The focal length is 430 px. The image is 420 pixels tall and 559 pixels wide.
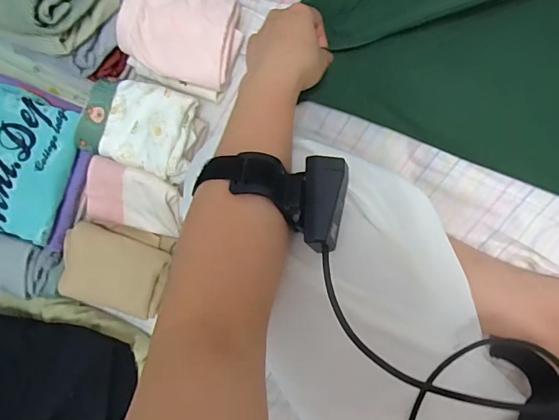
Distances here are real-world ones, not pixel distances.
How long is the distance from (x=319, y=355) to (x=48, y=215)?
323 mm

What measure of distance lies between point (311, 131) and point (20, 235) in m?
0.332

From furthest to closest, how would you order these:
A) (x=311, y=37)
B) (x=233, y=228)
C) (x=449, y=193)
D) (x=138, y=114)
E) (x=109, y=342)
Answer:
(x=109, y=342)
(x=138, y=114)
(x=449, y=193)
(x=311, y=37)
(x=233, y=228)

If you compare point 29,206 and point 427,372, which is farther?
point 29,206

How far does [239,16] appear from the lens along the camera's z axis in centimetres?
46.6

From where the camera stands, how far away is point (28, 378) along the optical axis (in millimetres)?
508

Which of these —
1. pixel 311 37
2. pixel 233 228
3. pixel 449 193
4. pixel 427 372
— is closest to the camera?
pixel 233 228

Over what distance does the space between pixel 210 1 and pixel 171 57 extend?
2.65 inches

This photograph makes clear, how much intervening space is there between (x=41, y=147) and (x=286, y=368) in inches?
13.74

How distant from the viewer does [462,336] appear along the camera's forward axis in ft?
1.248

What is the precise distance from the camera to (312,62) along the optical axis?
1.250 ft

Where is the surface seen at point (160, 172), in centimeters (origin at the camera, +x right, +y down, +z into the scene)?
(-11.8, -3.7, 47.2)

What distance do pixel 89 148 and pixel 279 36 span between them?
24.5 cm

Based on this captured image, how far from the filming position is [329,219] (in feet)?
1.044

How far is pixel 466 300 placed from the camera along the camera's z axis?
384 mm

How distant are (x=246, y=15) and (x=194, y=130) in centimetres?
13.1

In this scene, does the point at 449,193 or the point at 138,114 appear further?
the point at 138,114

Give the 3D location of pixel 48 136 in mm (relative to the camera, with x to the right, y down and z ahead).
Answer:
(-239, -76, 503)

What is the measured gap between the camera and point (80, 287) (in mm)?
494

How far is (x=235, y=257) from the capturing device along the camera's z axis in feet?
0.972

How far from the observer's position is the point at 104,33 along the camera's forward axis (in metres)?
0.463

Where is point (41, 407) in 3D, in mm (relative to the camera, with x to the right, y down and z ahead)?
(-254, 216, 503)

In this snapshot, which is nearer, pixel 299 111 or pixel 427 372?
pixel 427 372
